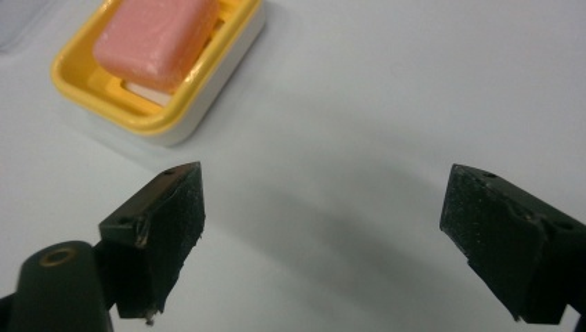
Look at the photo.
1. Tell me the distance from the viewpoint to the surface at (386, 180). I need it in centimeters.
18.5 centimeters, roughly.
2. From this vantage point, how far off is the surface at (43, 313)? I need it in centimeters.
Looks like 4.9 centimeters.
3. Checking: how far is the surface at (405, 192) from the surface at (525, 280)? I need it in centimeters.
Around 11.7 centimeters, point to point.
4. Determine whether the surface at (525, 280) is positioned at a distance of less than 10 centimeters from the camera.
yes
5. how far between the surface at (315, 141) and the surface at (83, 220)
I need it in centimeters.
About 15.6 centimeters.
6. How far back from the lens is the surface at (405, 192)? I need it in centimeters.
The depth is 18.1 centimeters.
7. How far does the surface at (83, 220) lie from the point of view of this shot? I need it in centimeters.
Around 18.8 centimeters.
